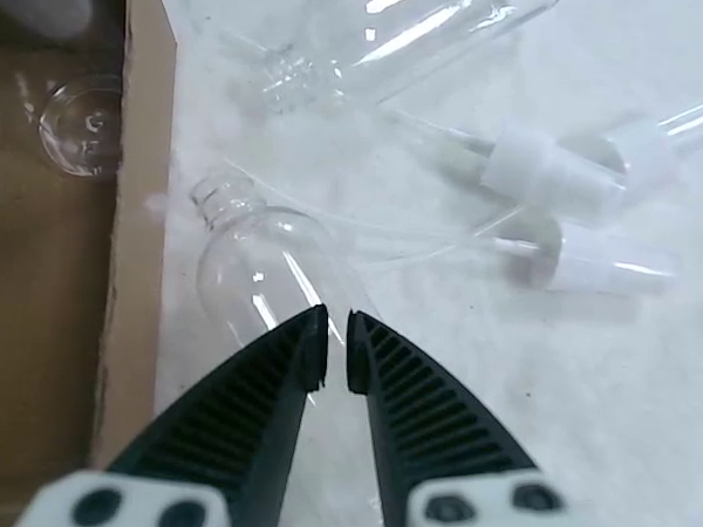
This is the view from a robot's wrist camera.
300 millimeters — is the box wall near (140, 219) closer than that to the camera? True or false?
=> True
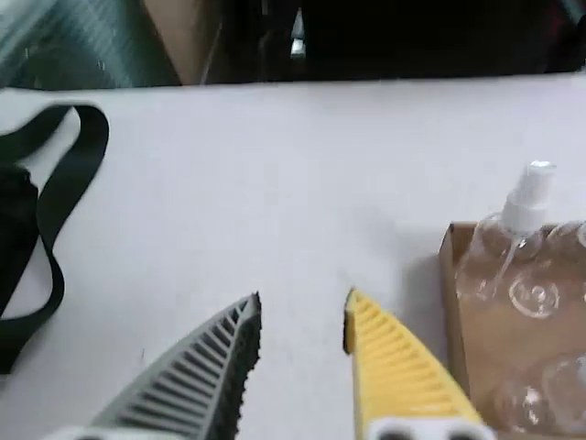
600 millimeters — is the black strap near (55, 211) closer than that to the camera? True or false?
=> True
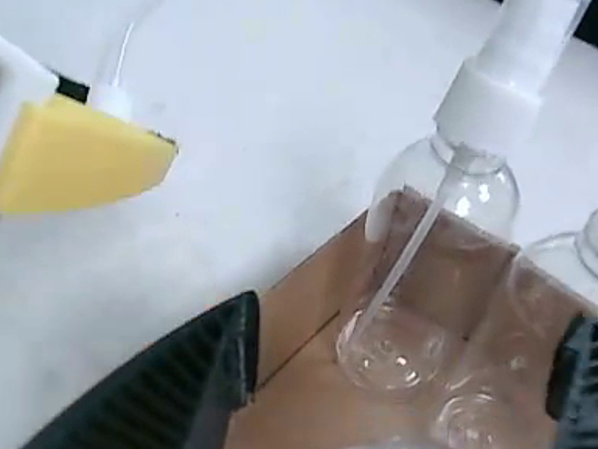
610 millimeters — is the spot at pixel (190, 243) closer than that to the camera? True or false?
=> True
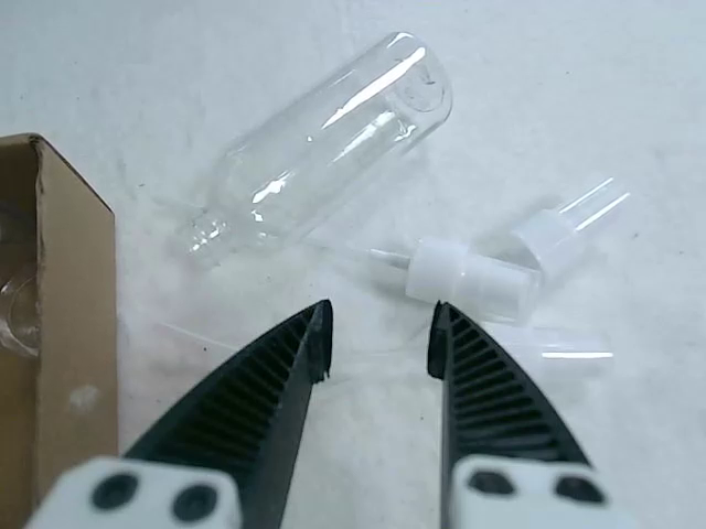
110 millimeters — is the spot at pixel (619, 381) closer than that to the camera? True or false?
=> False
